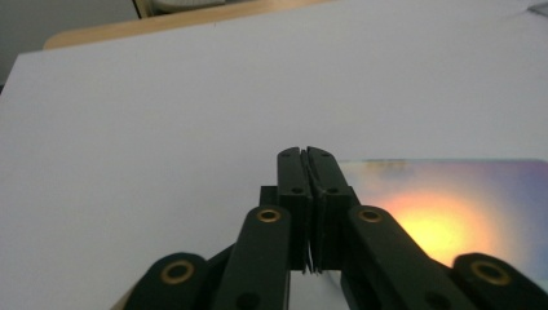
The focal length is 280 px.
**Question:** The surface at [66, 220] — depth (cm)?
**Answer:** From where the picture was taken, the surface at [66, 220] is about 16.0 centimeters away.

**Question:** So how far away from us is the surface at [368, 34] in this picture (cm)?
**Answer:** The surface at [368, 34] lies at roughly 30.2 centimeters from the camera.

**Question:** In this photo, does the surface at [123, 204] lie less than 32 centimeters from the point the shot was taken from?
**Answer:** yes

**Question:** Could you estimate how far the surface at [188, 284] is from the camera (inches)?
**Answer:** The surface at [188, 284] lies at roughly 2.1 inches from the camera.

